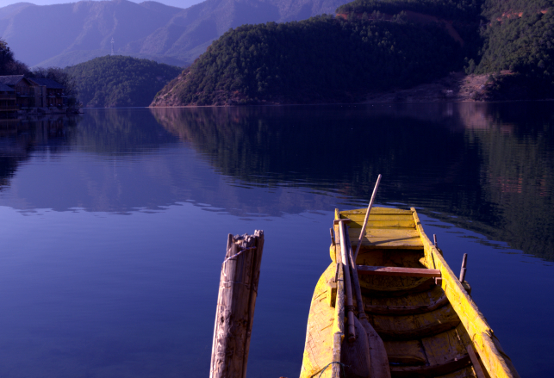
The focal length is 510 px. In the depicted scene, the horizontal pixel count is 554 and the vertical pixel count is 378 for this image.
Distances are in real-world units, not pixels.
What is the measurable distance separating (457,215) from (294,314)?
942cm

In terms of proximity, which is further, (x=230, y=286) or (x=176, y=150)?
(x=176, y=150)

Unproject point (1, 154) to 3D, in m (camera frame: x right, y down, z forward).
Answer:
(-18.05, -2.20, 31.44)

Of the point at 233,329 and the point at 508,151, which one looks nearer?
the point at 233,329

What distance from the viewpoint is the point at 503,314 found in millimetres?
9760

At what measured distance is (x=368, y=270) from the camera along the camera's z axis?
8580 mm

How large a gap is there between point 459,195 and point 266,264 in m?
10.6

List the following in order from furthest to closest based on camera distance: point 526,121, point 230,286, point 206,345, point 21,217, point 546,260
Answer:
point 526,121 > point 21,217 > point 546,260 > point 206,345 > point 230,286

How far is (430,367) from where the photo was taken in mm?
5946

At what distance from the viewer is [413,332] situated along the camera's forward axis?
6968mm

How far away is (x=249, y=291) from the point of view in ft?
14.6

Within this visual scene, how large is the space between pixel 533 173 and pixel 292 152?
13.8 m

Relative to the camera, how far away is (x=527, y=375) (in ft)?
25.4

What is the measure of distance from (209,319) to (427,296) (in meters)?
3.63

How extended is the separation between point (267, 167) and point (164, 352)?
64.5ft

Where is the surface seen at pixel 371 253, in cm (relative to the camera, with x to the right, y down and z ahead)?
(178, 121, 1018)

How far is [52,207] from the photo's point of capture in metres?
17.4

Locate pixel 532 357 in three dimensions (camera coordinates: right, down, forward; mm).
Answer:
(3728, 2460, 8267)

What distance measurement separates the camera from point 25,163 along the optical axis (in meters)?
27.7

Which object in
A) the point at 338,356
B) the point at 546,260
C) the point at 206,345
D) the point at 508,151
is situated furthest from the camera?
the point at 508,151

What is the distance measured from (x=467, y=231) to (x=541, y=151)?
19454 millimetres

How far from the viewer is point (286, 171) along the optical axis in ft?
84.4

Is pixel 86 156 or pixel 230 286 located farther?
pixel 86 156
